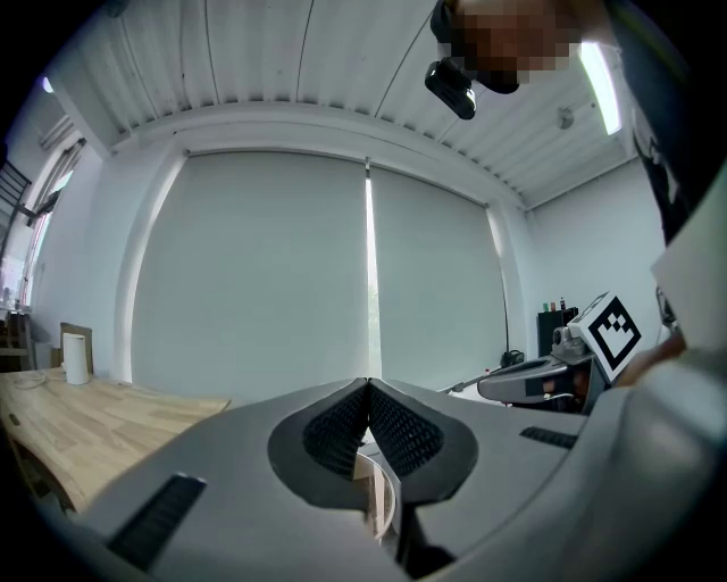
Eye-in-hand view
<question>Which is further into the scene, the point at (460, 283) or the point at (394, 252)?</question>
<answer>The point at (460, 283).</answer>
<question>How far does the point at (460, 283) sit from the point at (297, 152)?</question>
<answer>192.0 centimeters.</answer>
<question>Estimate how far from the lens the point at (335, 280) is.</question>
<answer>117.1 centimeters.</answer>
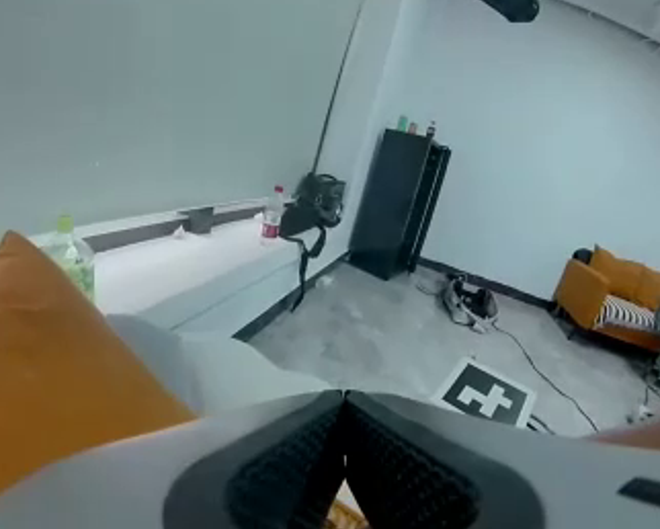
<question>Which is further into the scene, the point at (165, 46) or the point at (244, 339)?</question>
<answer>The point at (244, 339).</answer>
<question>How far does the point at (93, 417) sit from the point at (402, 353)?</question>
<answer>134.4 centimeters.</answer>
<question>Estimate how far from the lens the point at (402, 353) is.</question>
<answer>139.6 centimeters.</answer>
